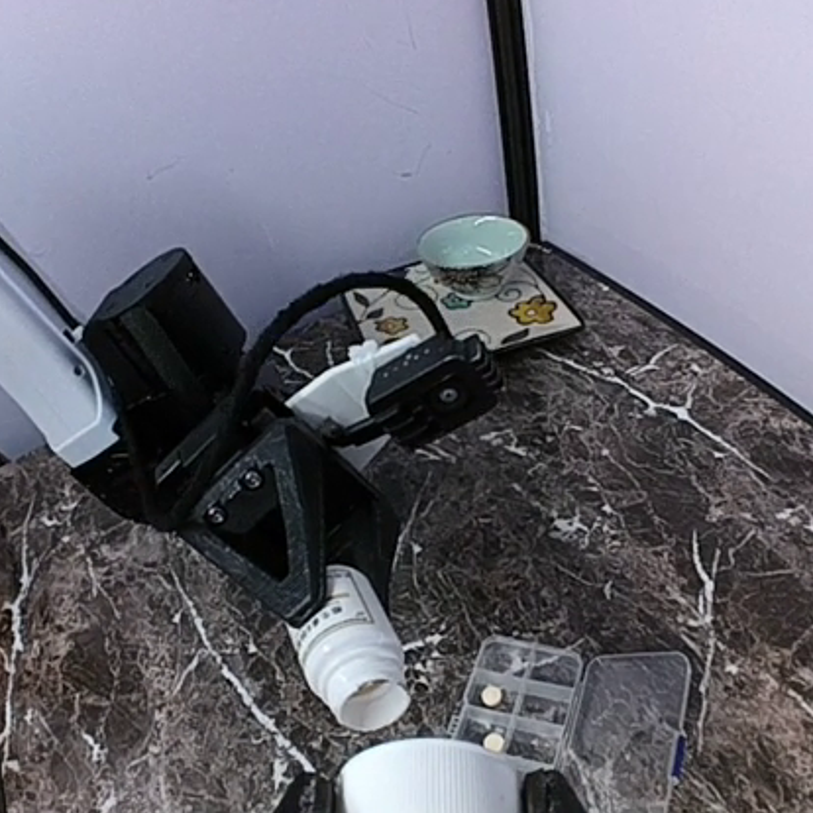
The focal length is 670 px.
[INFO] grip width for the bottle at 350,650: 1.3 inches.
